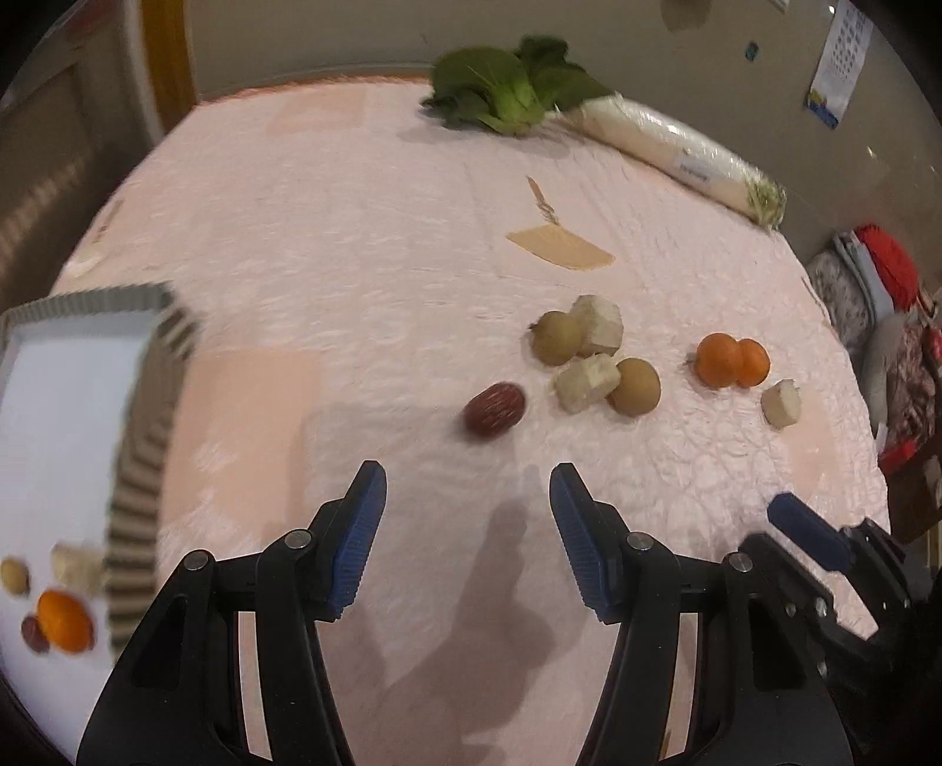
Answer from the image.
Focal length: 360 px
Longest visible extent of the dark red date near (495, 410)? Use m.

0.028

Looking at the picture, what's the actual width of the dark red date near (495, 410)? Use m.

0.019

